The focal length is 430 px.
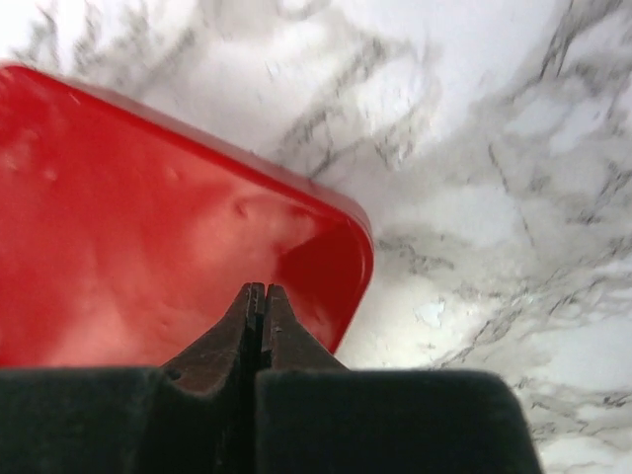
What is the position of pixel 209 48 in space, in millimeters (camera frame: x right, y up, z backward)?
(-55, 98, -218)

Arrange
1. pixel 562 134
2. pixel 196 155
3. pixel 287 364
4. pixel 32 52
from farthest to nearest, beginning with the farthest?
1. pixel 32 52
2. pixel 562 134
3. pixel 196 155
4. pixel 287 364

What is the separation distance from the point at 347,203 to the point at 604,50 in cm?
13.4

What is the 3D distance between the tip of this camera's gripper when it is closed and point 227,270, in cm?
3.1

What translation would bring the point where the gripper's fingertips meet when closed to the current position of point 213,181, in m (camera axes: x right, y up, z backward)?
(-0.023, 0.041, -0.016)

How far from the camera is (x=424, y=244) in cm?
22.3

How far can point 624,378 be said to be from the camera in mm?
224

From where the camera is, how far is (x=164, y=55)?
8.70 inches

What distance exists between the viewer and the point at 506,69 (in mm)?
206

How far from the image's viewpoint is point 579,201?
21.2cm

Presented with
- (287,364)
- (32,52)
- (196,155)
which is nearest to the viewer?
(287,364)

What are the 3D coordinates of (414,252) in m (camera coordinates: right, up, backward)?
(0.050, -0.008, -0.224)

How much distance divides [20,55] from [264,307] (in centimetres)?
22.5

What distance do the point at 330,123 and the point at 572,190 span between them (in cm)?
11.9

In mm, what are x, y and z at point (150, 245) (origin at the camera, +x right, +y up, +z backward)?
(-69, -4, -172)

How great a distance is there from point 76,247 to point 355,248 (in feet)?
0.39

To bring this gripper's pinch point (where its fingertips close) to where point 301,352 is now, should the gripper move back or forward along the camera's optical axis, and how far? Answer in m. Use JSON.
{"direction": "back", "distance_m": 0.062}

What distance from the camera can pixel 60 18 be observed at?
223 millimetres

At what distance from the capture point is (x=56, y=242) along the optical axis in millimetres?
176

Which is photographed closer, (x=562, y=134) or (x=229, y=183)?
(x=229, y=183)

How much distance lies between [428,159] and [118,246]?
5.90 inches

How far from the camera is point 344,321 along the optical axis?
0.17 metres

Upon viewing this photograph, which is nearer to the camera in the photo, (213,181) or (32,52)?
(213,181)

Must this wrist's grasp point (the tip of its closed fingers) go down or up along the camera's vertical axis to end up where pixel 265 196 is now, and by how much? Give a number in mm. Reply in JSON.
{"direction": "up", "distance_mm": 35}

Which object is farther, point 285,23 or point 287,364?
point 285,23

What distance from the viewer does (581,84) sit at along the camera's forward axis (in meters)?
0.20

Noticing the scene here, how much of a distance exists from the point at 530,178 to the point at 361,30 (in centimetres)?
10.8
